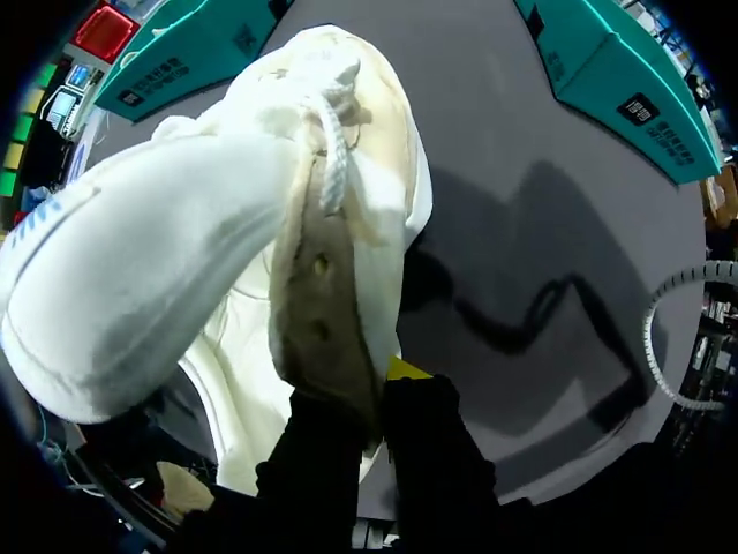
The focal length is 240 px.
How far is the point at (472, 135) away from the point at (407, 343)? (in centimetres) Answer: about 20.6 centimetres
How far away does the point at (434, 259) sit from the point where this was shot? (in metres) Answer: about 0.206 metres
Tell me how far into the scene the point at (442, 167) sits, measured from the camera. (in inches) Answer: about 8.0 inches
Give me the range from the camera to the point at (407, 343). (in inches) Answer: about 8.2 inches
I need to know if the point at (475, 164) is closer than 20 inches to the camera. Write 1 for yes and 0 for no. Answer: 1
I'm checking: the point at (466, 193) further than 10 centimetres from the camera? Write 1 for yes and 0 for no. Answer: 1
